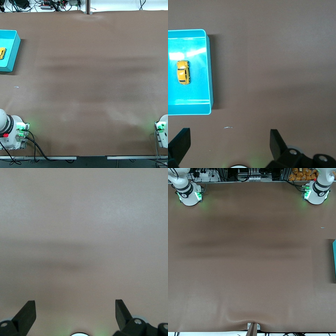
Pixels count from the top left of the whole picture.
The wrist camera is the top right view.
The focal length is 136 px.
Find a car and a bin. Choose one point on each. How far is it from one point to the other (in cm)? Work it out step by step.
Car: pixel (183, 72), depth ~ 56.6 cm
Bin: pixel (172, 31), depth ~ 48.4 cm
Offset across the image ~ 13.9 cm
Depth offset = 56.6 - 48.4 = 8.2 cm
Distance = sqrt(offset across the image**2 + depth offset**2) = sqrt(13.9**2 + 8.2**2) = 16.1 cm
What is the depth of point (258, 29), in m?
0.57
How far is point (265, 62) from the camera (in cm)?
59.6
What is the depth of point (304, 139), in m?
0.67
